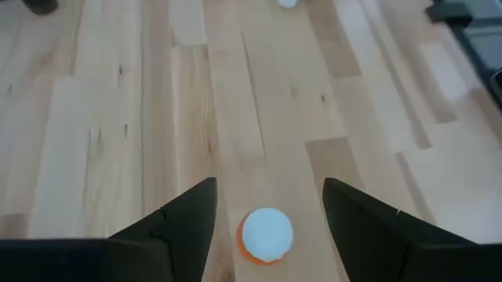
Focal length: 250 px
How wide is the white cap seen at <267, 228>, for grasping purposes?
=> 26 mm.
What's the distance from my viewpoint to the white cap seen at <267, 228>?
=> 132 mm.
